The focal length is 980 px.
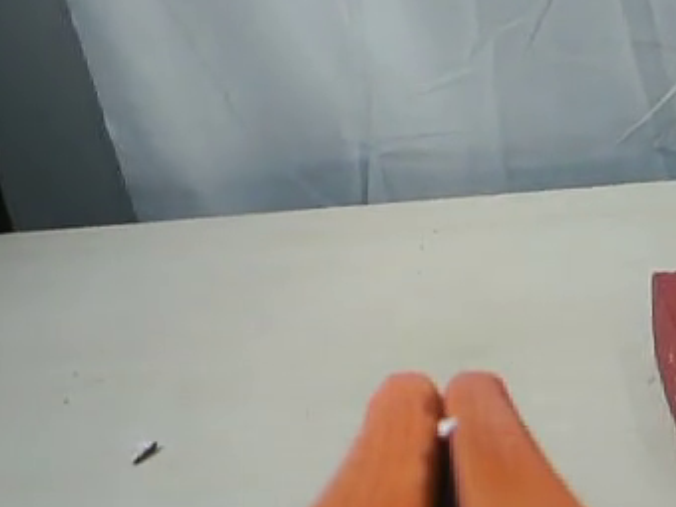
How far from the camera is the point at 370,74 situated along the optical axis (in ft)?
2.40

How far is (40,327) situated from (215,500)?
8.74 inches

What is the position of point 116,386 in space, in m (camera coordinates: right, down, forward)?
(-0.122, 0.073, 0.567)

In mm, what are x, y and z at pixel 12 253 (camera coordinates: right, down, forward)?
(-235, -1, 743)

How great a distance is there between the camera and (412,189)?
30.50 inches

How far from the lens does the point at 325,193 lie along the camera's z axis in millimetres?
791

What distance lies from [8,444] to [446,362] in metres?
0.23

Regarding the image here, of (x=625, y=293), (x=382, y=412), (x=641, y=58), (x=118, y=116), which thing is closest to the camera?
(x=382, y=412)

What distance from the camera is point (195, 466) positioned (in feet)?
1.63

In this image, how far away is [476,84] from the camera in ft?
2.36

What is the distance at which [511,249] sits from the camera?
0.63 m

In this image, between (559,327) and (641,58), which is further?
(641,58)

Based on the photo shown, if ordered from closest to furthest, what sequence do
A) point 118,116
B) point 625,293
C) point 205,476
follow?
point 205,476, point 625,293, point 118,116

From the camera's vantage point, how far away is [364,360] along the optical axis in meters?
0.55

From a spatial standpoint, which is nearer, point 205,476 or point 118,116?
point 205,476

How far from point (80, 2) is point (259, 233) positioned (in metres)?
0.22

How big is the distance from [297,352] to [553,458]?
0.17 m

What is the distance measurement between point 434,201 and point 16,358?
295 mm

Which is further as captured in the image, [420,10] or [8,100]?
[8,100]

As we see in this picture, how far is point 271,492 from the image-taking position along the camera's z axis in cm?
46.9

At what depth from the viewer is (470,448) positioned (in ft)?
0.31

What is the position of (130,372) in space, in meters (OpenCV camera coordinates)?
(-0.117, 0.067, 0.577)

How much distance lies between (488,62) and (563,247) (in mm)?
167
